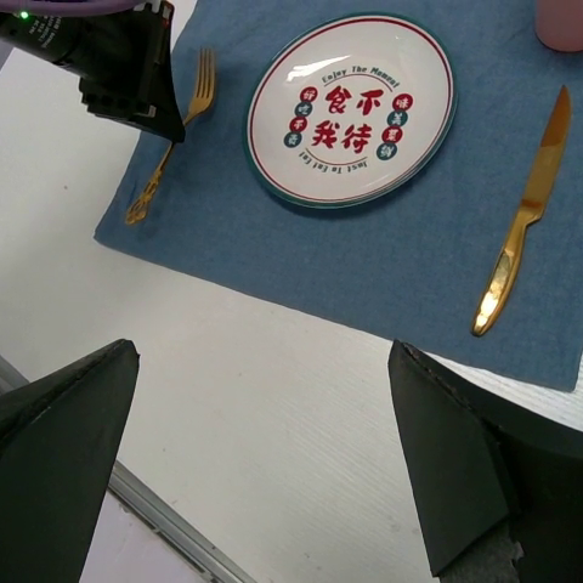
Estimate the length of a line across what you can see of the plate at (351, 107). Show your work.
True size: about 19.7 cm
Edges: (250, 161), (449, 62)
Apparent size = sqrt((449 - 250)^2 + (161 - 62)^2) = 222 px
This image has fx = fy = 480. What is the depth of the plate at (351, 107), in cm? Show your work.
Depth = focal length * true size / apparent size = 480 * 19.7 / 222 = 42.6 cm
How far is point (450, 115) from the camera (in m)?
0.40
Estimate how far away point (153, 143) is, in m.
0.54
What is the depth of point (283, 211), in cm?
45.2
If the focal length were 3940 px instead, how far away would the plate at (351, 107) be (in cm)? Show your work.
Depth = focal length * true size / apparent size = 3940 * 19.7 / 222 = 349.6 cm
